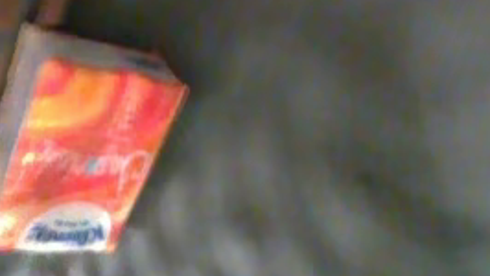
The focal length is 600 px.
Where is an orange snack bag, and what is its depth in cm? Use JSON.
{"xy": [91, 103], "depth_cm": 18.4}
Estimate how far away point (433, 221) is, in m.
0.201
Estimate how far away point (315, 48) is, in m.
0.195
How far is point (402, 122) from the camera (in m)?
0.194
